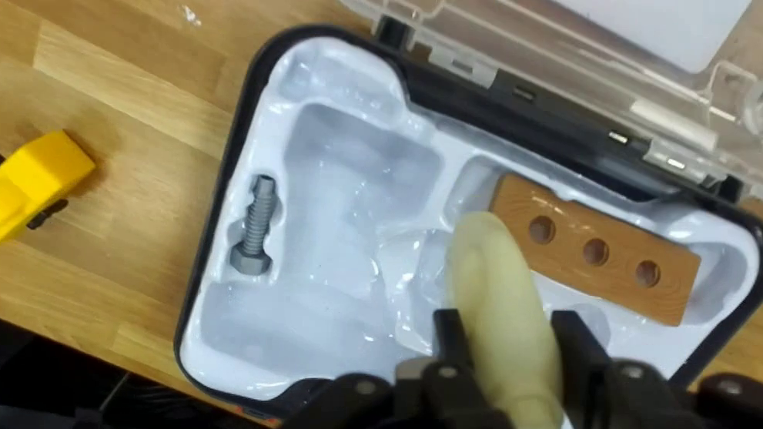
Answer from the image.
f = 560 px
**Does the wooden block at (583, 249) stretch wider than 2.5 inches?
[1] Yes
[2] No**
2

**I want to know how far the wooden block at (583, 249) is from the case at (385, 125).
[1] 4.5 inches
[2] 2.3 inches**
1

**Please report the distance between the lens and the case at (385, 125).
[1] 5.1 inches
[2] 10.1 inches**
2

